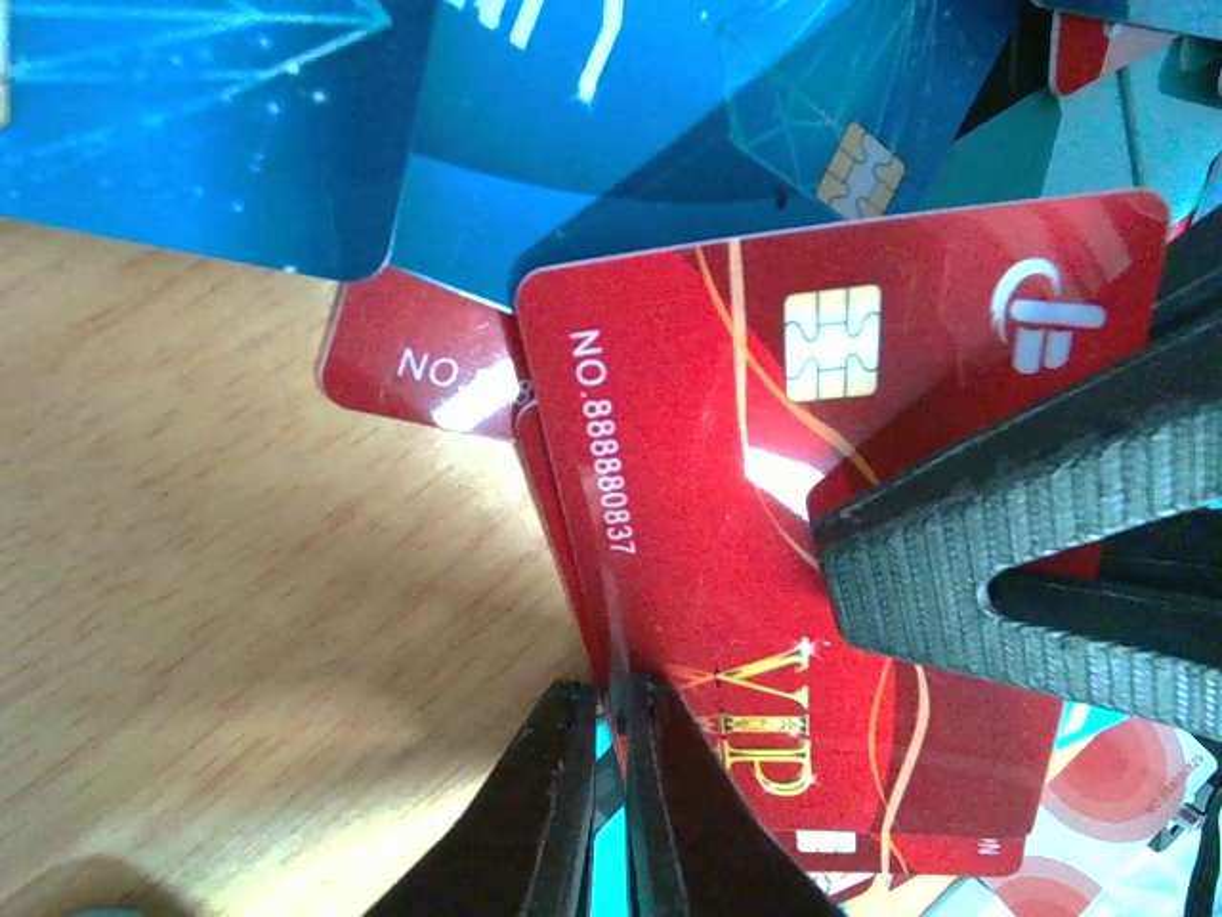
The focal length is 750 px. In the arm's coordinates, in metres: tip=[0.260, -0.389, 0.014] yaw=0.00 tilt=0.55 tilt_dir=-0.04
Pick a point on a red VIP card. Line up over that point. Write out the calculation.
Red VIP card: at (764, 497)
Spot straight below the gripper: (610, 717)
Error right in the image ~ 0.012 m
Error up in the image ~ 0.034 m
Image right, in the arm's axes = (cos(yaw), sin(yaw)) = (cos(0.00), sin(0.00)) = (1.000, 0.000)
Image up, in the arm's axes = (-sin(yaw), cos(yaw)) = (0.000, 1.000)
Move = error right * image right + error up * image up = 0.012 * (1.000, 0.000) + 0.034 * (0.000, 1.000) = (0.012, 0.034) m
New position = tip + move = (0.260, -0.389) + (0.012, 0.034) = (0.272, -0.355) m
Length of the move = sqrt(0.012**2 + 0.034**2) = 0.036 m
Lined up before the move (within 0.02 m)? 0.036 >= 0.02, so no
